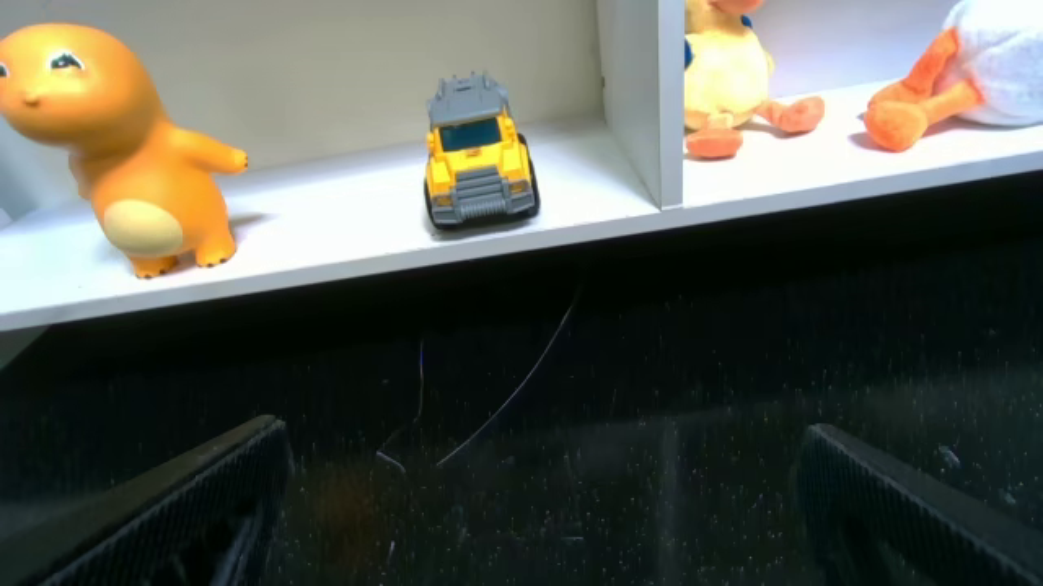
Printed on a clear overhead transparency and flipped over, which side of the toy truck would the yellow plush duck show up on, right or left?
=> left
If a pointer landed on the toy truck when it was meant for the yellow plush duck, which direction would correct it, right or left?
=> right
Starting a slow upward pan at the bottom of the picture, which would a viewer see before the other: the yellow plush duck or the toy truck?
=> the toy truck
If each object's y is its pixel distance from the top edge of the image, which is farther from zero, the yellow plush duck or the toy truck?
=> the toy truck
